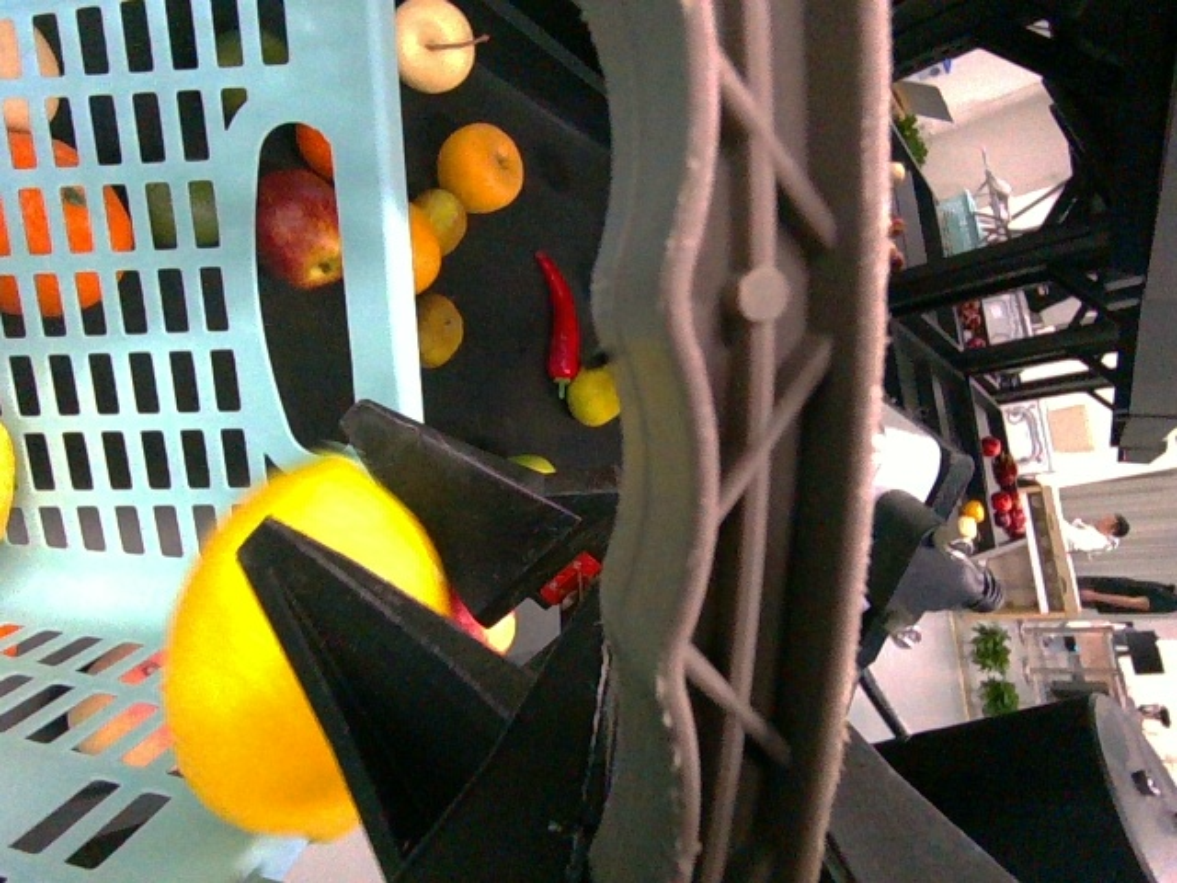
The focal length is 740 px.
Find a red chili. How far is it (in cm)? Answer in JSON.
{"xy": [563, 319], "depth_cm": 79.4}
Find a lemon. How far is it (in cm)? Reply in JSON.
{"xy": [258, 663], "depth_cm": 13.4}
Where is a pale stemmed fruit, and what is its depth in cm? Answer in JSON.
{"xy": [436, 39], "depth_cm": 63.1}
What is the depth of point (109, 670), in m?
0.23
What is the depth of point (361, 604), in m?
0.10
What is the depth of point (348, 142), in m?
0.21
